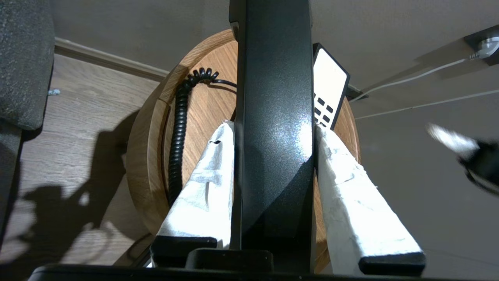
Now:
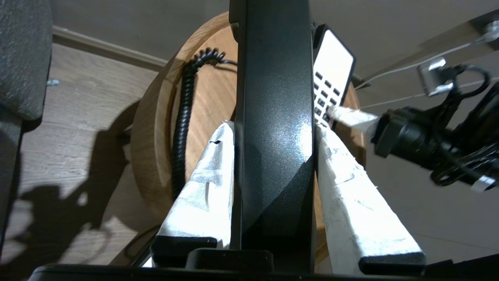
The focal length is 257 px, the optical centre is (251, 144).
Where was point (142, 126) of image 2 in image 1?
[135, 144]
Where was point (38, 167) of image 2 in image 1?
[37, 176]
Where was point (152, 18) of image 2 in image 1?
[151, 32]
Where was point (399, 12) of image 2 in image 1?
[394, 28]
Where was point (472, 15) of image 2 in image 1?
[466, 33]
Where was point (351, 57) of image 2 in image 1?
[345, 75]
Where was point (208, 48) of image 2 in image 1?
[201, 68]
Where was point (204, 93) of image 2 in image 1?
[197, 111]
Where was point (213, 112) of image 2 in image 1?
[206, 130]
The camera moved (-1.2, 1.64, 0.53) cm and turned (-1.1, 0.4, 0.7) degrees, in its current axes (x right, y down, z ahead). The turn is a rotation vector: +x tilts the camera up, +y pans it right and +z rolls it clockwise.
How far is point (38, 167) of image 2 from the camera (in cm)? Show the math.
Match in image 1: (37, 176)
Lens distortion: small
Without the rotation = (37, 176) rotated by (1.1, -0.4, -0.7) degrees = (35, 174)
Disparity in y = 174 - 167 = 7 px, too small to triangulate
Depth by eye ≈ 65.3 cm
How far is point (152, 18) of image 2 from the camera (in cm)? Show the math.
Match in image 1: (151, 32)
Lens distortion: small
Without the rotation = (151, 32) rotated by (1.1, -0.4, -0.7) degrees = (147, 27)
Disparity in y = 27 - 18 = 9 px, too small to triangulate
Depth by eye ≈ 57.4 cm
